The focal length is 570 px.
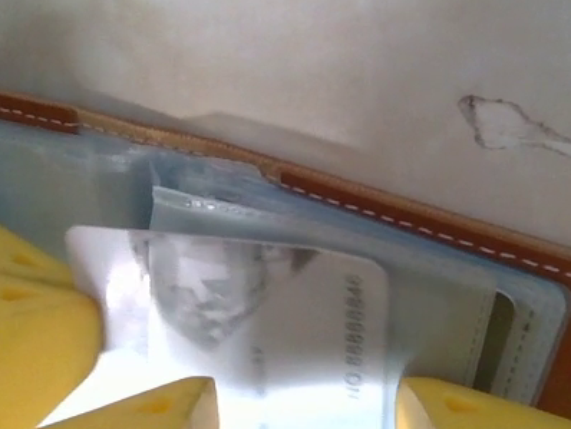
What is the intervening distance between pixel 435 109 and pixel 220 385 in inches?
2.43

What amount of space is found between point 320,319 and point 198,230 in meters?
0.024

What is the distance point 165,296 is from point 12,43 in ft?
0.202

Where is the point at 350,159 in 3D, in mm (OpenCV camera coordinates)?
(10, -9, 88)

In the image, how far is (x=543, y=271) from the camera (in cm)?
7.7

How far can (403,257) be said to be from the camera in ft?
0.270

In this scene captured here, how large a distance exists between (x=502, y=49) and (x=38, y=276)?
85 millimetres

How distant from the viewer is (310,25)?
81 mm

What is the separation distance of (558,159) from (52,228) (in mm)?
92

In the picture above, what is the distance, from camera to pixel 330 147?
0.088 meters

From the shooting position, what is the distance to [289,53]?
85 mm

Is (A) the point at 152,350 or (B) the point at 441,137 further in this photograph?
(A) the point at 152,350

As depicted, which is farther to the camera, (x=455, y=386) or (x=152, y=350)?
(x=152, y=350)

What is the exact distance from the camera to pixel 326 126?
0.087 metres

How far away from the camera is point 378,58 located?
0.078 meters

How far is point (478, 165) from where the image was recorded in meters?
0.078

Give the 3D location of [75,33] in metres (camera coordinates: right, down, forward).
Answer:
(-0.039, -0.034, 0.104)

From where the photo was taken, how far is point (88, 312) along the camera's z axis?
3.97 inches

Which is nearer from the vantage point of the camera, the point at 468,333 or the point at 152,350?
the point at 468,333

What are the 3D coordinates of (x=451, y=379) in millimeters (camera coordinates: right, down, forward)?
(26, 26, 88)

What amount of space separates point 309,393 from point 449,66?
0.192 ft
